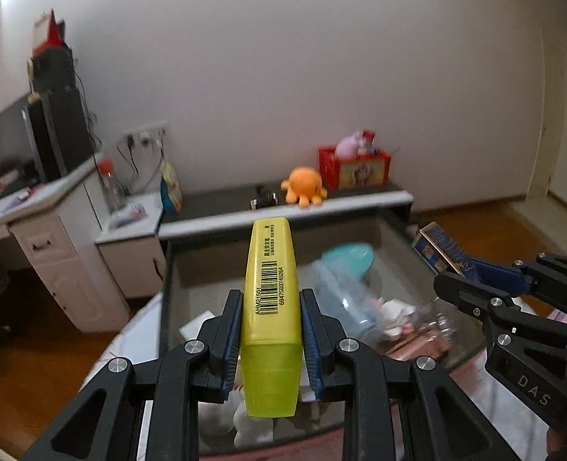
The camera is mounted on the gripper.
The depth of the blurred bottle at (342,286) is 21.4 cm.
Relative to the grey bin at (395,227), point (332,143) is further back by 99.6 cm.
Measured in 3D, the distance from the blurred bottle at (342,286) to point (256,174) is 115.0 cm.
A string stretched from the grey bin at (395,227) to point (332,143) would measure 110.2 cm.
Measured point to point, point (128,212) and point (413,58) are 173.3 cm apart.
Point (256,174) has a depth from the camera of 129.8 cm.
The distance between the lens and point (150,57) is 85.6 cm.
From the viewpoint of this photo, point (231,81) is 102.4 cm away.
